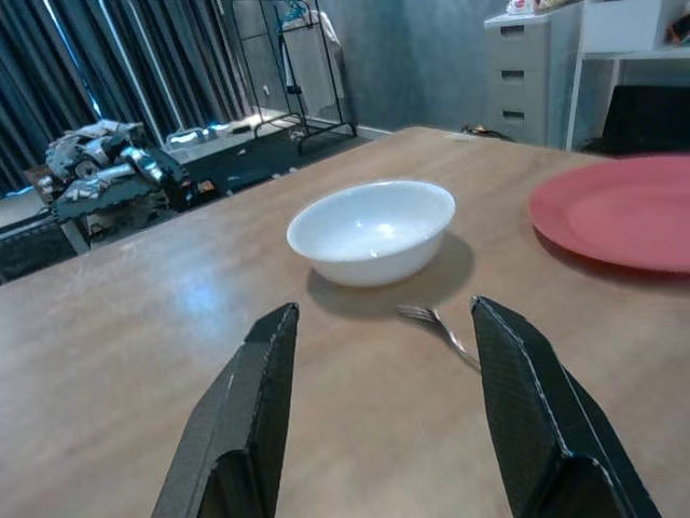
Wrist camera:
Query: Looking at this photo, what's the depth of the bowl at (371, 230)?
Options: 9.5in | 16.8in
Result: 16.8in
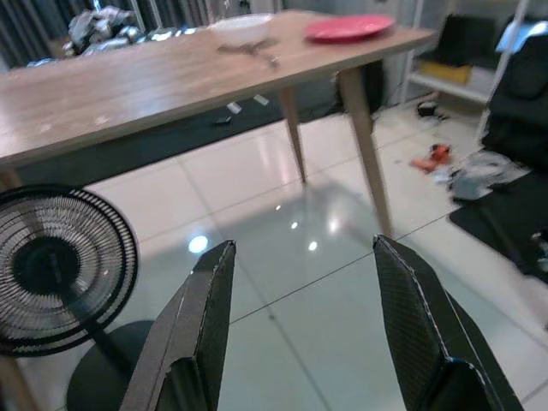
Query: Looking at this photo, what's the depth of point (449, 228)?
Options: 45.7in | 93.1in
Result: 45.7in
